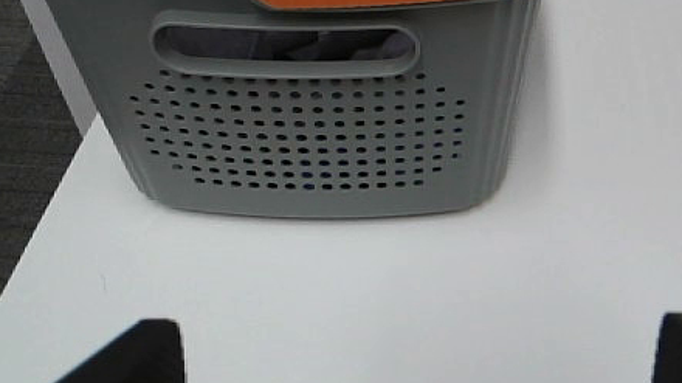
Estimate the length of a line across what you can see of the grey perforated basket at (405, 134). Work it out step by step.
Physical size ~ 21.9 cm
Edge pixels: (59, 24), (530, 24)
Apparent size = 530 - 59 = 471 px
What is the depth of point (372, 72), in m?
0.356
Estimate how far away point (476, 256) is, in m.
0.444
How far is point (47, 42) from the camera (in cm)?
60.4
